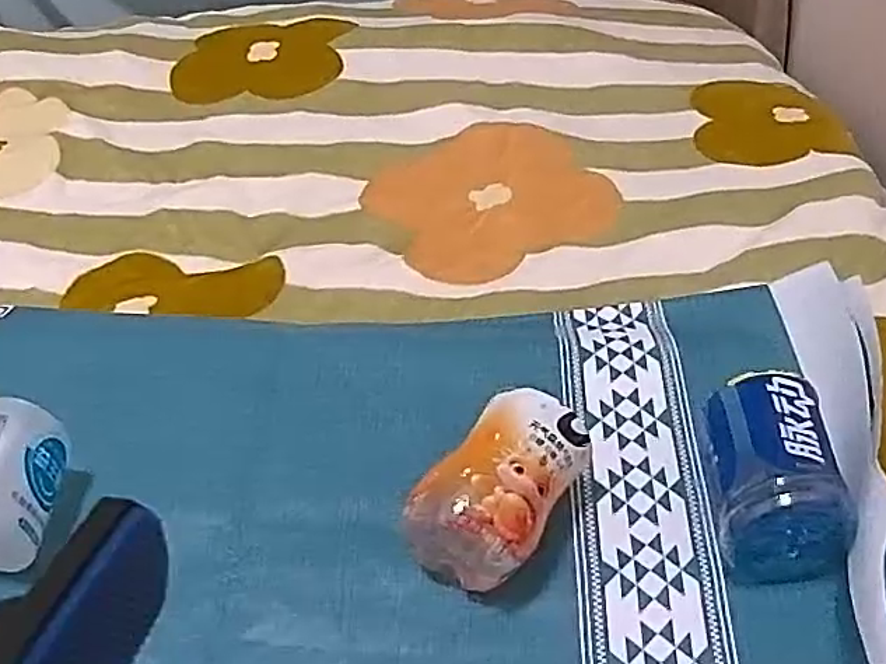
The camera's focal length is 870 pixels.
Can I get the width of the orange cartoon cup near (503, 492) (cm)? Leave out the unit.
5.3
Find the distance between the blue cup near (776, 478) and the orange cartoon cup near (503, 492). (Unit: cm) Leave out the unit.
12.1
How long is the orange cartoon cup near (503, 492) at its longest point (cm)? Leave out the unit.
10.0
